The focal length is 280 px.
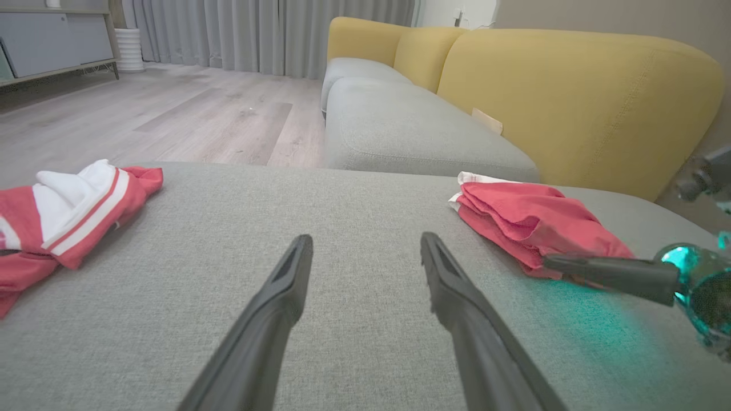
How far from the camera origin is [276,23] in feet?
10.20

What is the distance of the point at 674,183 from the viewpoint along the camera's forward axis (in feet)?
2.35

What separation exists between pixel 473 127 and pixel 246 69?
3362 millimetres

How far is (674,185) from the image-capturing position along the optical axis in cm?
71.7

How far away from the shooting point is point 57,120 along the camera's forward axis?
139.1 cm

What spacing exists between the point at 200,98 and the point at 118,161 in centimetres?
118.1

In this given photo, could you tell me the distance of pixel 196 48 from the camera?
314.0cm

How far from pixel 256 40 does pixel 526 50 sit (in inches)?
128.47

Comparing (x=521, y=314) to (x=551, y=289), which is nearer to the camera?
(x=521, y=314)

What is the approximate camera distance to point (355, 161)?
25.93 inches

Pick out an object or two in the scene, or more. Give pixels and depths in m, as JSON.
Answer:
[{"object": "grey seat", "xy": [400, 131], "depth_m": 0.727}, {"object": "wooden floor", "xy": [171, 108], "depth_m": 1.785}]

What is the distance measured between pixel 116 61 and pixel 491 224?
327.2cm

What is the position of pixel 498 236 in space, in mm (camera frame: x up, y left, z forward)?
(-19, -141, 294)

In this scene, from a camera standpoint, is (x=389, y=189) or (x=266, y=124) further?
(x=266, y=124)

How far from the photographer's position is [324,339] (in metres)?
0.20

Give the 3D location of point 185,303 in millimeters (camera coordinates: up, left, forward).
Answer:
(-66, 138, 209)

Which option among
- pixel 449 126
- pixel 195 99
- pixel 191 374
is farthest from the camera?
pixel 195 99

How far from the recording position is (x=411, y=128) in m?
0.75
